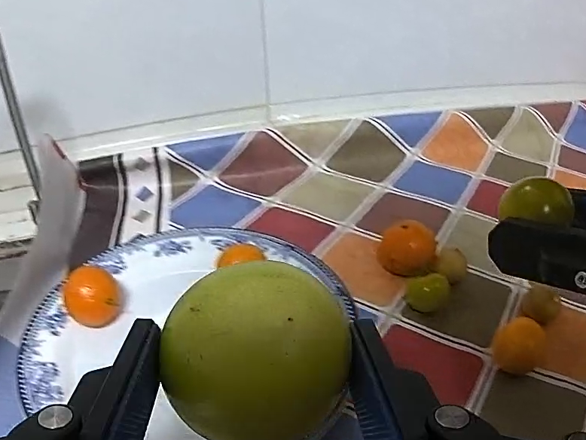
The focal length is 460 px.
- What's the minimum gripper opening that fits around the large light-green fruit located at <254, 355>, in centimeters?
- about 4.5 centimeters
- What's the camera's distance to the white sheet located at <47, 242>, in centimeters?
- about 34.0 centimeters
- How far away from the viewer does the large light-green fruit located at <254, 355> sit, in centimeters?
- about 9.1 centimeters
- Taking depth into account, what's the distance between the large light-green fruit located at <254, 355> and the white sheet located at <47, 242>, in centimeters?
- about 29.8 centimeters
